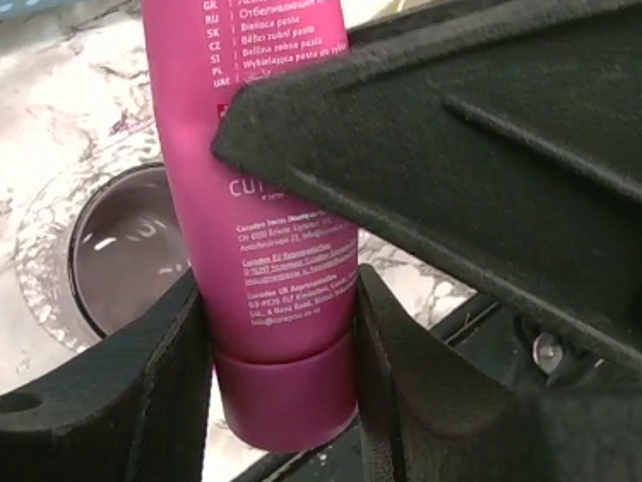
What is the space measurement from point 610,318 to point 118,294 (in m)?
0.295

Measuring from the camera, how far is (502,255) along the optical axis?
108 mm

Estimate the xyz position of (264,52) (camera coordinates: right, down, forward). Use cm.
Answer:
(-0.9, -2.9, 10.2)

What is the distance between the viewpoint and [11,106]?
356 mm

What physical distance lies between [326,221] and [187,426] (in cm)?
4.1

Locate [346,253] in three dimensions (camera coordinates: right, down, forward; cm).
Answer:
(0.5, 0.2, 12.2)

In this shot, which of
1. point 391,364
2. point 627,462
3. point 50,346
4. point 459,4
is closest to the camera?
point 627,462

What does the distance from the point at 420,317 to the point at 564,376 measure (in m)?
0.138

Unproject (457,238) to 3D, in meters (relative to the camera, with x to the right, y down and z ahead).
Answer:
(0.022, -0.001, 0.107)

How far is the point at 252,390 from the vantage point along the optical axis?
126 millimetres

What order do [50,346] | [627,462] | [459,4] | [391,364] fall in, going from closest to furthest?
1. [627,462]
2. [391,364]
3. [459,4]
4. [50,346]

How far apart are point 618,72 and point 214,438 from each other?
0.338 meters

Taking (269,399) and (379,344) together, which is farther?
(269,399)

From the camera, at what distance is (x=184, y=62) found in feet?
0.335

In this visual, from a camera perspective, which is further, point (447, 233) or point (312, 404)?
point (312, 404)

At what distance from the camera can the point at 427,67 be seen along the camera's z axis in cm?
9.7

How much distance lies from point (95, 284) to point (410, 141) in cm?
28.8

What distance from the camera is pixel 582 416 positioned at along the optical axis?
3.3 cm

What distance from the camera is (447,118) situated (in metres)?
0.100

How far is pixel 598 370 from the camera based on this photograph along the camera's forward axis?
55.1 centimetres

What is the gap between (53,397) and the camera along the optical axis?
7.8cm

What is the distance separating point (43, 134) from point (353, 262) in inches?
11.49

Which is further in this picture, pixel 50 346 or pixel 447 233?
pixel 50 346
